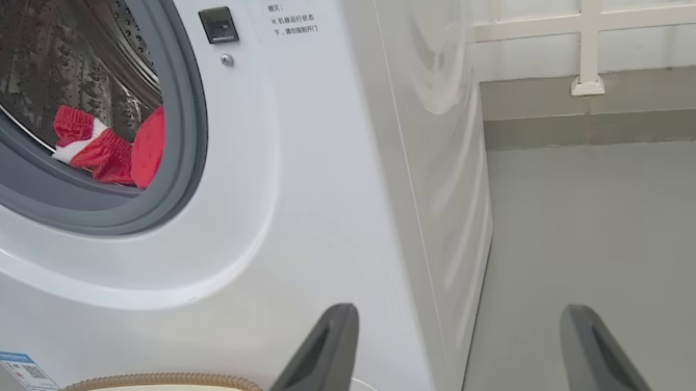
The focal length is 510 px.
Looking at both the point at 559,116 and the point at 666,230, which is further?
the point at 559,116

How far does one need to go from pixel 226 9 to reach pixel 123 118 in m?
0.315

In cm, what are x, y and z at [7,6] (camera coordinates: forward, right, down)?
(64.8, -37.4, -20.9)

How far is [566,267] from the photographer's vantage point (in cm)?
72.1

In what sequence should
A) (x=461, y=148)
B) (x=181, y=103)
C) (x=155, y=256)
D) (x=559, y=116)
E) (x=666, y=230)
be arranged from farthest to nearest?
(x=559, y=116)
(x=666, y=230)
(x=461, y=148)
(x=155, y=256)
(x=181, y=103)

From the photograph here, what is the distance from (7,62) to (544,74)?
97.6cm

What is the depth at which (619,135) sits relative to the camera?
97.4 cm

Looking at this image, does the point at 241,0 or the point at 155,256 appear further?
the point at 155,256

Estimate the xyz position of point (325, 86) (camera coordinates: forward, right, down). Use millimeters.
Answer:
(339, -13, -69)

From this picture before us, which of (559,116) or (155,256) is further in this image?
(559,116)

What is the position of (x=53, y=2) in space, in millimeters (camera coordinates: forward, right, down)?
(700, -351, -232)

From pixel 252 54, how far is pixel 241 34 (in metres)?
0.013

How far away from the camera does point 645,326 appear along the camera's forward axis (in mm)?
587

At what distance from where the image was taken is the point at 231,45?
0.369 m

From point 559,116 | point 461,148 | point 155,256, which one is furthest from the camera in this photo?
point 559,116

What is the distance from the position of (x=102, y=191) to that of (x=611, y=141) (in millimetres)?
898

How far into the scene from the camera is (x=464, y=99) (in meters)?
0.614

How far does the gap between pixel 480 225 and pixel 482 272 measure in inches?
2.83

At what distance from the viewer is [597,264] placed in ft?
2.317

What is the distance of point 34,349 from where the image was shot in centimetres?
65.9

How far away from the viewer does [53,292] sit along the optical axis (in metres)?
0.574

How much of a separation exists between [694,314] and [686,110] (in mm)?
506

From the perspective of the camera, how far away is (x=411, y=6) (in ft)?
1.375
